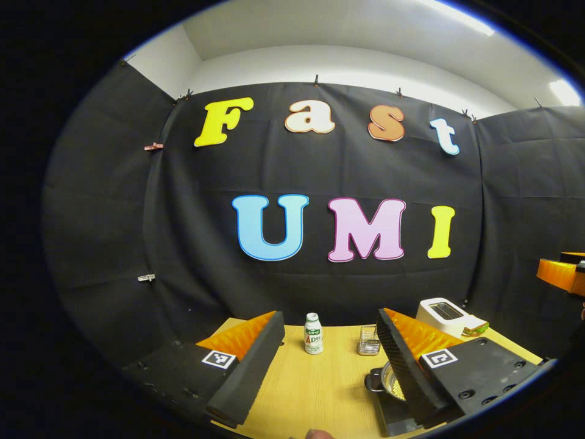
Query: Checking: how far is the small bottle near (314, 333) from my camera right now (inches)?
Result: Roughly 20.6 in
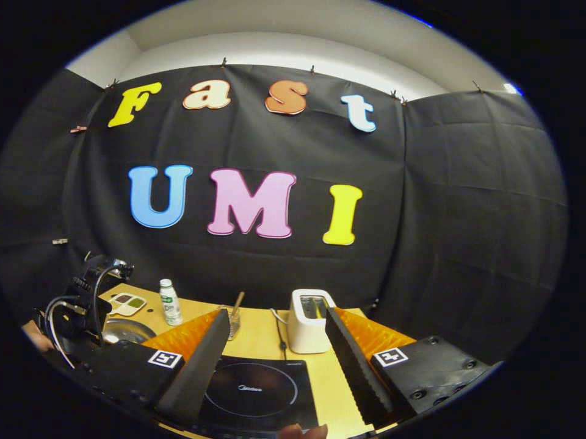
Query: Checking: how far is point (276, 188) from my camera right now (inches)?
Result: Roughly 35.0 in
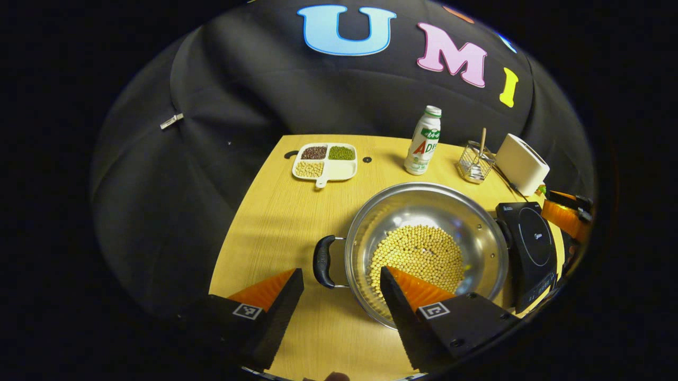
Query: Checking: how far is point (313, 195) from my camera right now (inches)?
Result: Roughly 14.0 in
